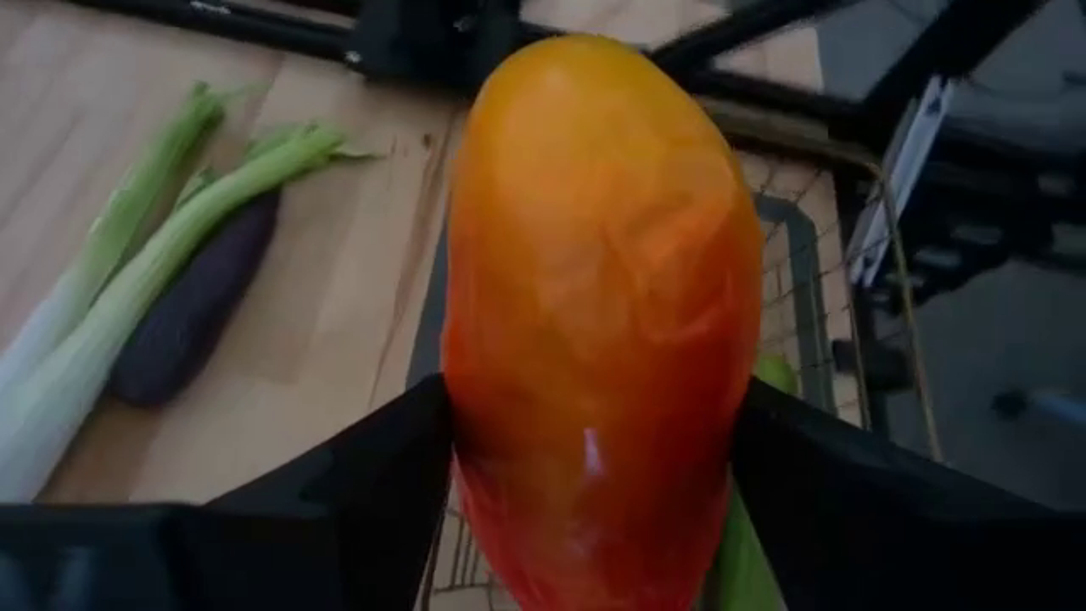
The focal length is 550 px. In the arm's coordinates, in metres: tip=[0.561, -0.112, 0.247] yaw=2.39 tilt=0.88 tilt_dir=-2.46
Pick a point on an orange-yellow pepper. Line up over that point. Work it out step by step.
Orange-yellow pepper: at (603, 289)
Spot straight below the gripper: (597, 406)
Error right in the image ≈ -0.008 m
Error up in the image ≈ 0.005 m
Image right, in the arm's axes = (cos(yaw), sin(yaw)) = (cos(2.39), sin(2.39)) = (-0.731, 0.683)
Image up, in the arm's axes = (-sin(yaw), cos(yaw)) = (-0.683, -0.731)
Move = error right · image right + error up · image up = -0.008 · (-0.731, 0.683) + 0.005 · (-0.683, -0.731) = (0.002, -0.009) m
New position = tip + move = (0.561, -0.112) + (0.002, -0.009) = (0.563, -0.121) m
Distance to move = √(0.002² + (-0.009)²) = 0.009 m
Already lined up (within 0.02 m)? 0.009 < 0.02, so yes
